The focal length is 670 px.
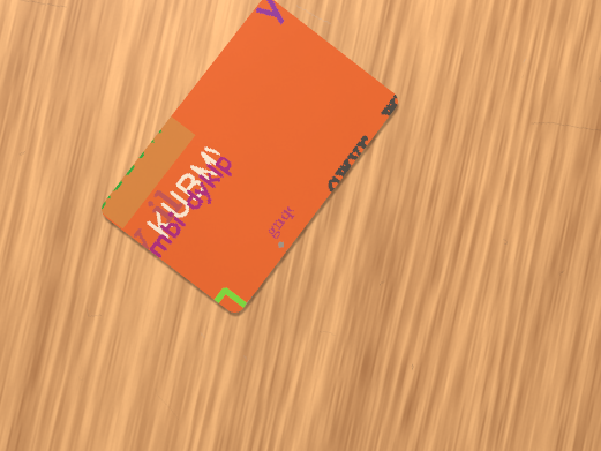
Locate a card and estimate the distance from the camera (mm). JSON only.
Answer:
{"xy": [249, 155], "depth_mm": 210}

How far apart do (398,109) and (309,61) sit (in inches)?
1.25

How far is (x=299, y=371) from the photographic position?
0.208 metres

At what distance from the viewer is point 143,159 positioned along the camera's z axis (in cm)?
20.8

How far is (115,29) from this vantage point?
211 millimetres

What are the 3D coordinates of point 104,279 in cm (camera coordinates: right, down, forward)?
(-6.1, 1.7, 20.5)

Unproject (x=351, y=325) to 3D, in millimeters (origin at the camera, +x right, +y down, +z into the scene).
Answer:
(16, 32, 210)

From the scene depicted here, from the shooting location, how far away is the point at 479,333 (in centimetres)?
21.3

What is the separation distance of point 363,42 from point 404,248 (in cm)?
6.7

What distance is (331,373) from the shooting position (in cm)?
20.8

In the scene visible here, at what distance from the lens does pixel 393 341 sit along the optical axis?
8.29 inches

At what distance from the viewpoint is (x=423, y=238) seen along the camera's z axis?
21.4cm

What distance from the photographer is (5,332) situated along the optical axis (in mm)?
202
